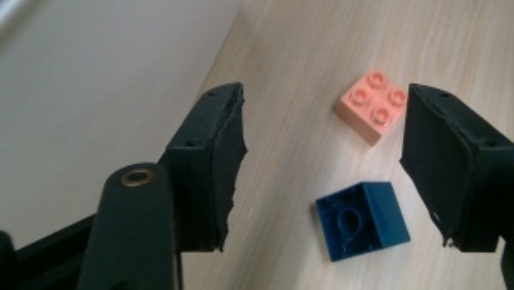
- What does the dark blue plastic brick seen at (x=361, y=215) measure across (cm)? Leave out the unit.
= 4.0
